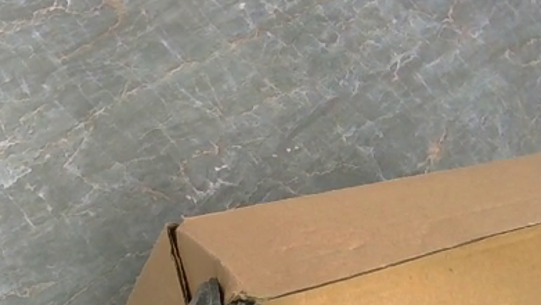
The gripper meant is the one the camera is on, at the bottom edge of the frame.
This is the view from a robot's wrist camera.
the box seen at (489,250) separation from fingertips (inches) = 4.5
